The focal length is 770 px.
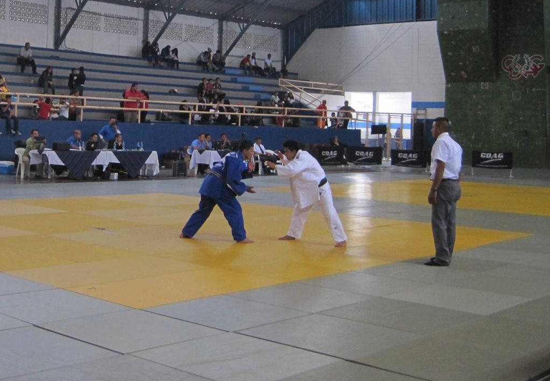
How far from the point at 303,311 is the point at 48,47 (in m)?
33.1

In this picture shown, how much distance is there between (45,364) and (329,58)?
4433 centimetres

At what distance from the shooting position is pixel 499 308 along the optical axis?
7.98 metres

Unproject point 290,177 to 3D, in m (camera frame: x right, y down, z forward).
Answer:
(0.24, -0.20, 12.03)

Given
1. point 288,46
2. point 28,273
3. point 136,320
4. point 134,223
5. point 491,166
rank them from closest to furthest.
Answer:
point 136,320 < point 28,273 < point 134,223 < point 491,166 < point 288,46

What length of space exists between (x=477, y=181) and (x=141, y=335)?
73.3 feet

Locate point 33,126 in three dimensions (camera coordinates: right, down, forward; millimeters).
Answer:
(-8261, -2211, 26328)

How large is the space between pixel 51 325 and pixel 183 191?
46.8 feet

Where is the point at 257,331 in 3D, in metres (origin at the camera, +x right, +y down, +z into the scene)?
(-0.15, 1.27, 6.92)

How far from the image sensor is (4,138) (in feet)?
84.0

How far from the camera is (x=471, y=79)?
3538 cm

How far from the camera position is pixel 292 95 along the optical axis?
145ft

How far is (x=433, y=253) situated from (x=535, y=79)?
979 inches

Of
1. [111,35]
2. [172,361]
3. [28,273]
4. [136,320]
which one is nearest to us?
[172,361]

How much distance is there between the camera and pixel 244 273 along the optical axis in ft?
31.9

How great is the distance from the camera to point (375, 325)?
718 cm

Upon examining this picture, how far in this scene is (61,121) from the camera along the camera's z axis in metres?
27.3

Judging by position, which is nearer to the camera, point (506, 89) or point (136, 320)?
point (136, 320)

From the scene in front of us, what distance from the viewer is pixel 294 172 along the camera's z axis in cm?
1189

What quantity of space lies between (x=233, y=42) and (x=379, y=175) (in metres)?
19.4

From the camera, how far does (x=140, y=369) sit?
5685mm

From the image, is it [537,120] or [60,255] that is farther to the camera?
[537,120]

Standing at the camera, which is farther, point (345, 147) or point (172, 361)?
point (345, 147)
